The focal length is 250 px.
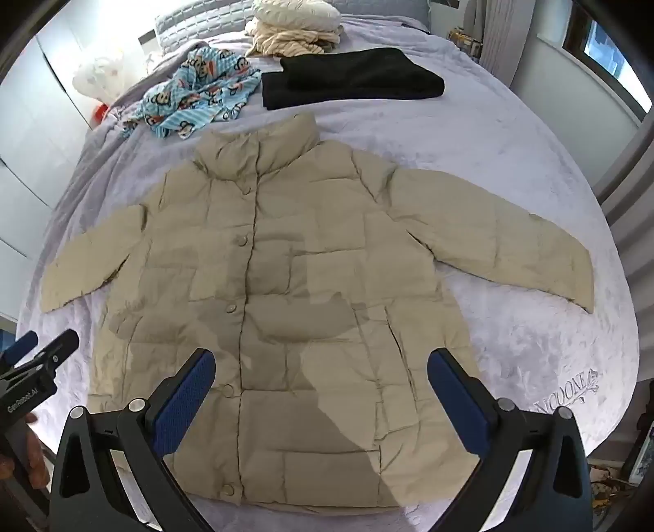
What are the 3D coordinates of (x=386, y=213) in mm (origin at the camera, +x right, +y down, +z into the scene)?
(83, -99, 337)

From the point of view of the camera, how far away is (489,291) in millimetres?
320

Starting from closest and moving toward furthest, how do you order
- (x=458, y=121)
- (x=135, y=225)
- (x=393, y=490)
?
1. (x=393, y=490)
2. (x=135, y=225)
3. (x=458, y=121)

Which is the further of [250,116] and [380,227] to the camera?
[250,116]

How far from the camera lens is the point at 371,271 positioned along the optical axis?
0.323m

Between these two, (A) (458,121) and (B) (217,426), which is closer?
(B) (217,426)

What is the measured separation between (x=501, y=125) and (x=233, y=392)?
844mm

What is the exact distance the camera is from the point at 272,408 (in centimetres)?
25.9

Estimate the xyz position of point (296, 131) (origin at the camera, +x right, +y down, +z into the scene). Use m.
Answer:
(-0.050, -0.263, 0.378)

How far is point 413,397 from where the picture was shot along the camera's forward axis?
0.259m

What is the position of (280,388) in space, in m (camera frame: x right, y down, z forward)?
(-0.052, 0.116, 0.270)

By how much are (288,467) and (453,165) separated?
1.805 ft

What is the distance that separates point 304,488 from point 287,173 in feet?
1.458

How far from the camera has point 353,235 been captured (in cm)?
33.6

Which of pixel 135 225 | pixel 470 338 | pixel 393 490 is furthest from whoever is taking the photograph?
pixel 135 225

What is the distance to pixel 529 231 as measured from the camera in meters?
0.346

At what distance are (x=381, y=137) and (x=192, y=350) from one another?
494 mm

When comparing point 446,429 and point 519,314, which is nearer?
point 446,429

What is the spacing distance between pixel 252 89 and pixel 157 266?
58.2cm

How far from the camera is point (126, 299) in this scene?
0.318m

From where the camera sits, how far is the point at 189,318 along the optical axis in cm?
30.5

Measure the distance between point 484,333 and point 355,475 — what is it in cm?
24.5

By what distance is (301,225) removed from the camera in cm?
34.7
